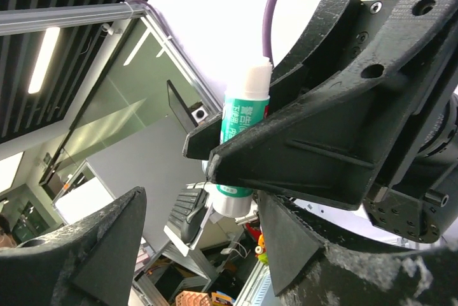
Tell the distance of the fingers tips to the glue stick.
2.5 inches.

